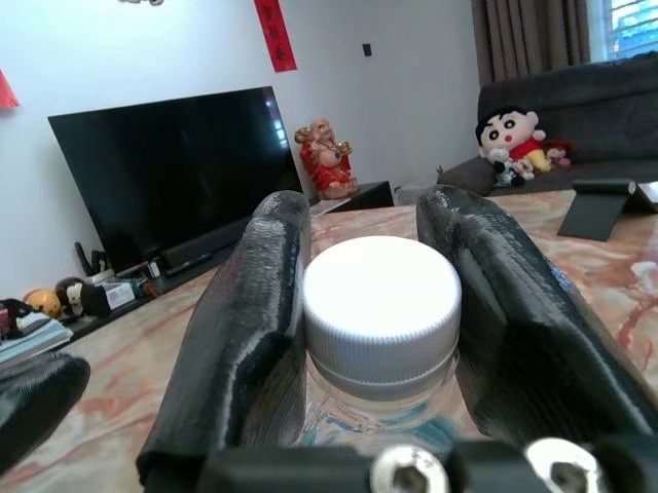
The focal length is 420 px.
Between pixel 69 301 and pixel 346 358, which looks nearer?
pixel 346 358

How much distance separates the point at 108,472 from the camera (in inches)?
13.76

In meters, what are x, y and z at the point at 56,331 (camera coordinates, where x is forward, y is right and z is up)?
(1.189, -0.780, -0.256)

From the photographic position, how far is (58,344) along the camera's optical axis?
1183mm

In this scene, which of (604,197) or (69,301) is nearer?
(604,197)

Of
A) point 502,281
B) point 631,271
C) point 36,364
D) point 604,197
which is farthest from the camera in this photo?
point 604,197

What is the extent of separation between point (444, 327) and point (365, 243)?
0.075ft

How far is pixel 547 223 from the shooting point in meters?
0.606

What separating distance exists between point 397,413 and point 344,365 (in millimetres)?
12

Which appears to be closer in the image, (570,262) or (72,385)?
(72,385)

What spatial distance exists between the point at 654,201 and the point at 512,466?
0.660 m

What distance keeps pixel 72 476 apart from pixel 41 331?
102.0 centimetres

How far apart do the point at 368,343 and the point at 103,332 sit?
30.67 inches

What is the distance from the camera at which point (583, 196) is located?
55.0 centimetres

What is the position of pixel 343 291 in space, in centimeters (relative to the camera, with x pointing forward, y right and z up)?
(6.7, 0.3, -0.8)

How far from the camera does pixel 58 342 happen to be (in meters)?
1.181

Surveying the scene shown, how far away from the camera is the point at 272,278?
60 millimetres

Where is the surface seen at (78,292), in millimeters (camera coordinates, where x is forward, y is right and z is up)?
(1427, -858, -173)

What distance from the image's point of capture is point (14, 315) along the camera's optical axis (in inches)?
49.48

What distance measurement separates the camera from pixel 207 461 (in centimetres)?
5.3

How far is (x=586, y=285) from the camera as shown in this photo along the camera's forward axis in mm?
418

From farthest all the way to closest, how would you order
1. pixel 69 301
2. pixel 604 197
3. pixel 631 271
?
pixel 69 301, pixel 604 197, pixel 631 271
